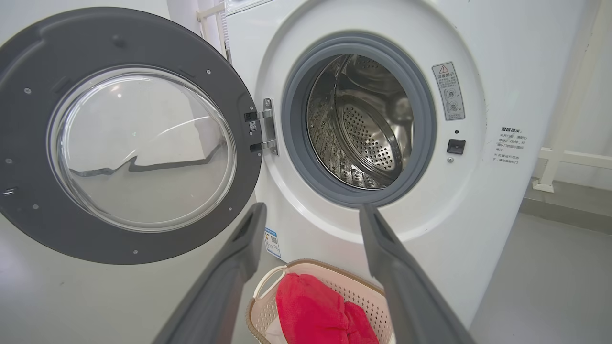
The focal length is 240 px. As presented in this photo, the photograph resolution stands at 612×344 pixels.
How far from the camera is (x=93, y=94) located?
35.7 cm

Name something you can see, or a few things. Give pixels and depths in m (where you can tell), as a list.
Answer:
- low white rail [573,158]
- drum [367,134]: 0.825 m

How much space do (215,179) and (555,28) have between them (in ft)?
1.88

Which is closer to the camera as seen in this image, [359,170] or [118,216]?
[118,216]

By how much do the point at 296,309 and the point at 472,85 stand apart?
1.658 feet

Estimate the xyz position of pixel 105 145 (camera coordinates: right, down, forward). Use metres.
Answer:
(-0.333, -0.078, 0.383)

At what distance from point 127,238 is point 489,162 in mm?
625

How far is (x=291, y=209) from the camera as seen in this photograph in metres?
0.64

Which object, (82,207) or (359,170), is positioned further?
(359,170)

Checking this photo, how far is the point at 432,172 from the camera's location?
39.2 cm

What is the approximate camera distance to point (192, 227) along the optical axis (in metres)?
0.52

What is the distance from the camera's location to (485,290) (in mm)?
396

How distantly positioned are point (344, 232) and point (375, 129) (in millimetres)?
421

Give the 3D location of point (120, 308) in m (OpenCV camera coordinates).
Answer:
(-0.559, 0.353, 0.692)

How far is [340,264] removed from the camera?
1.978ft

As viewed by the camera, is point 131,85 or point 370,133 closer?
point 131,85

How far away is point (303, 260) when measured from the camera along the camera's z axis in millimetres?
619

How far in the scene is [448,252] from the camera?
408mm
